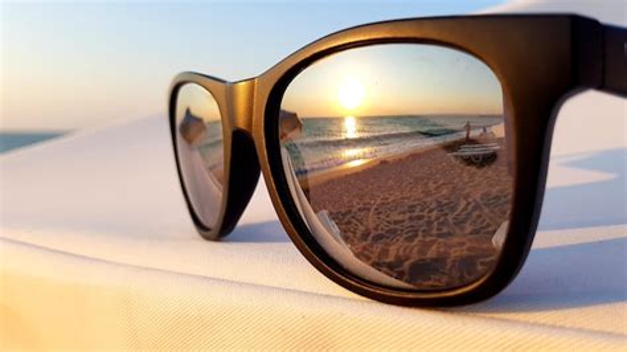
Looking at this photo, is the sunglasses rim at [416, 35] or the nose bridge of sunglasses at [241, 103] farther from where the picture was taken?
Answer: The nose bridge of sunglasses.
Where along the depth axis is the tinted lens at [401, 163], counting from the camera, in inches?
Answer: Roughly 7.3 in from the viewpoint.
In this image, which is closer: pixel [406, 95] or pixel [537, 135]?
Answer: I'd say pixel [537, 135].
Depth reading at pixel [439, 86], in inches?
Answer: Roughly 7.1 in.
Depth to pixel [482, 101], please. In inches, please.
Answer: Roughly 6.8 in from the viewpoint.
